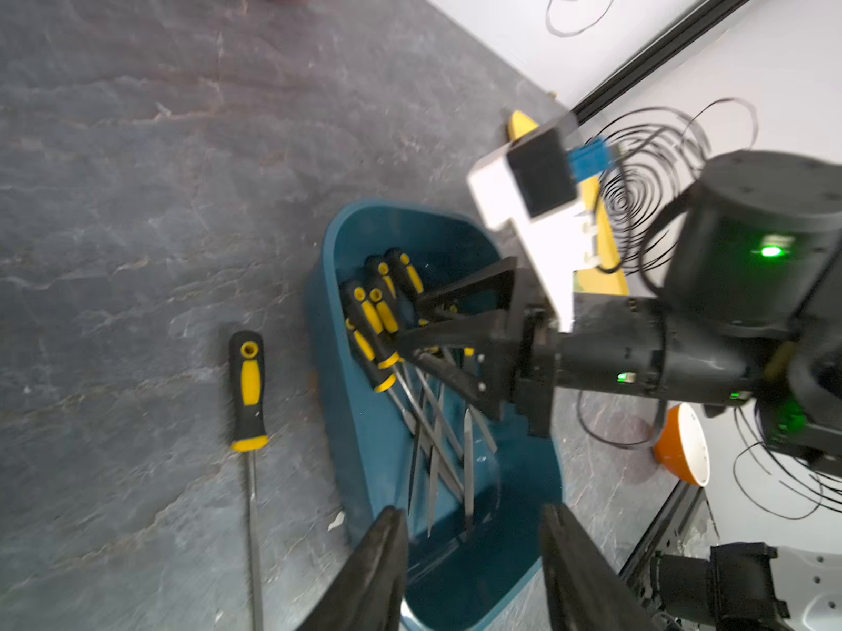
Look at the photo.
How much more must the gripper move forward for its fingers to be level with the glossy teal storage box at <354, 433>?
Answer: 7.3 cm
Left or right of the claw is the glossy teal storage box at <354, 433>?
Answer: left
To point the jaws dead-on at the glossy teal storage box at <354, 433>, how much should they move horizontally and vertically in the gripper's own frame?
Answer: 6.0 cm to the left, 4.1 cm down
